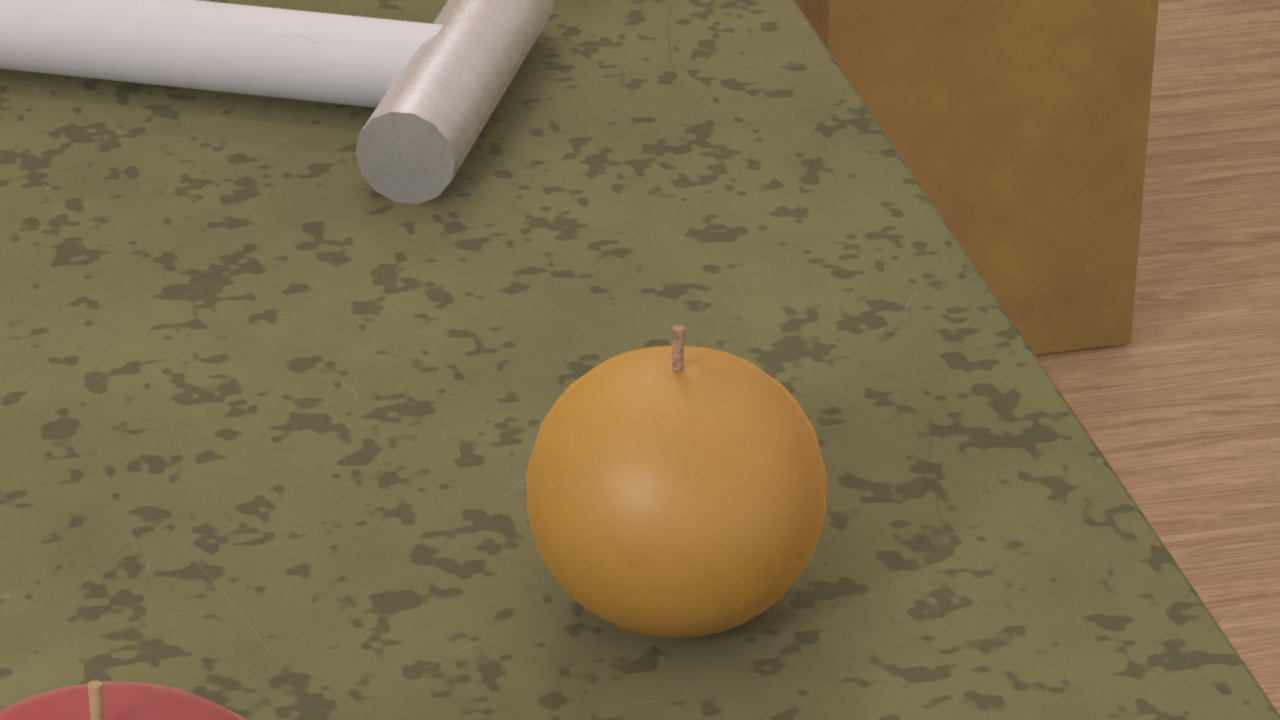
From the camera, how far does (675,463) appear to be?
771mm

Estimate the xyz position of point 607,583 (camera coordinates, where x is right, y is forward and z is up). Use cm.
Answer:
(-0.7, 78.0, -4.7)

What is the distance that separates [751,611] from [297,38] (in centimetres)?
29.5

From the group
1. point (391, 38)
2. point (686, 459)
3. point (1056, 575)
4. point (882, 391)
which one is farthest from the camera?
point (391, 38)

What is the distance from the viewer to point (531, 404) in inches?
35.15

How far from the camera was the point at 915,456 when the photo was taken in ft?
2.864

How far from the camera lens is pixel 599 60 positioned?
106.3 centimetres

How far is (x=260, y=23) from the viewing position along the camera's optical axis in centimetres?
102.5

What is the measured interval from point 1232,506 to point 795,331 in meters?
1.357

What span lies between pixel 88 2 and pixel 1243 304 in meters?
1.531

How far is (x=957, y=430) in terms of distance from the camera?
883 mm

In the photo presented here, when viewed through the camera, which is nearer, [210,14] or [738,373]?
[738,373]

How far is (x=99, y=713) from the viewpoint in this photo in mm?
640

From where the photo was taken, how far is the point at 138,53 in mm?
1030

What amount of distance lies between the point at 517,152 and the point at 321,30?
0.212ft

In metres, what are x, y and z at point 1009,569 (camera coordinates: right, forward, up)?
(0.082, 0.830, -0.047)

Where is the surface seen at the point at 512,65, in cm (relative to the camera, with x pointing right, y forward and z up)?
(-3.5, 102.7, 8.1)

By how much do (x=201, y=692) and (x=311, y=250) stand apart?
0.656 ft

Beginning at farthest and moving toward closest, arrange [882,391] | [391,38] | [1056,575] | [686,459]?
[391,38]
[882,391]
[1056,575]
[686,459]

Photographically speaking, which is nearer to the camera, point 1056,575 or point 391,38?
point 1056,575

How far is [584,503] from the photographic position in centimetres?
77.6

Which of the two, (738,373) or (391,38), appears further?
(391,38)

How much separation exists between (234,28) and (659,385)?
285 mm
